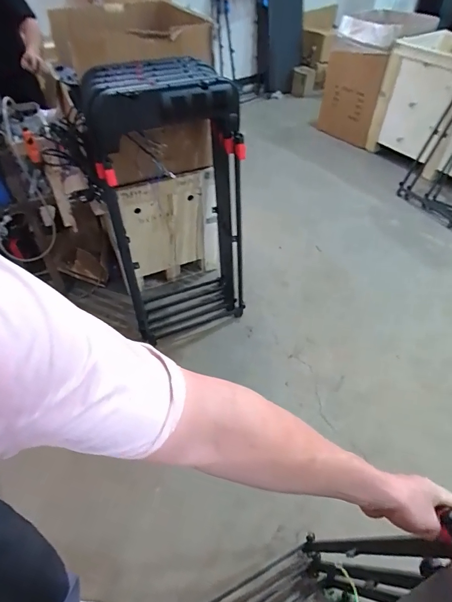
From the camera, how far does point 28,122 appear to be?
1456 mm

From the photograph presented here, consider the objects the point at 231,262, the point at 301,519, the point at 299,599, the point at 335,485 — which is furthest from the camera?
the point at 231,262

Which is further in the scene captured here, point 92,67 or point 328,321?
point 328,321

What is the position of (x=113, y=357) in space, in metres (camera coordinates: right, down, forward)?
(-0.091, 0.046, 0.303)

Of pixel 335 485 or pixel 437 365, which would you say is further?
pixel 437 365

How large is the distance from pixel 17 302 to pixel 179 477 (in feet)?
4.185

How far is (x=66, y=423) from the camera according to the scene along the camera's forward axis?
10.70 inches

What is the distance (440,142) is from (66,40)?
2.104 metres

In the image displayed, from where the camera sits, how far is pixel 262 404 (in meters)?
0.402

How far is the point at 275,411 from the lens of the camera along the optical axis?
1.360 ft

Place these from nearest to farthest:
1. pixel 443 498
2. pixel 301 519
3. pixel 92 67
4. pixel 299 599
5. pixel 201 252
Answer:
pixel 443 498, pixel 299 599, pixel 301 519, pixel 92 67, pixel 201 252

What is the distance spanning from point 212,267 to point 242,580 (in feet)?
4.713

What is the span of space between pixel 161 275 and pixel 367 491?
167.6cm

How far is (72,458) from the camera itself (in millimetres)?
1341

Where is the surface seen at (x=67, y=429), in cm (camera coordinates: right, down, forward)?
(-11.6, 9.4, 27.5)

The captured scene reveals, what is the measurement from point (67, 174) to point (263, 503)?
1488mm

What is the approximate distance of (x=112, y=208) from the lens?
4.563 feet

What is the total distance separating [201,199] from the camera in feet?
5.934

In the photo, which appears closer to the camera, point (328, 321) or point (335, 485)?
point (335, 485)

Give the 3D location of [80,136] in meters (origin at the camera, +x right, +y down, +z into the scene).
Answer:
(-0.530, -0.600, 1.372)

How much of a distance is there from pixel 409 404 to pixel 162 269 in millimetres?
1296

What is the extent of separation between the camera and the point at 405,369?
1.785 metres

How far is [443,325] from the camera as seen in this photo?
1.931 meters
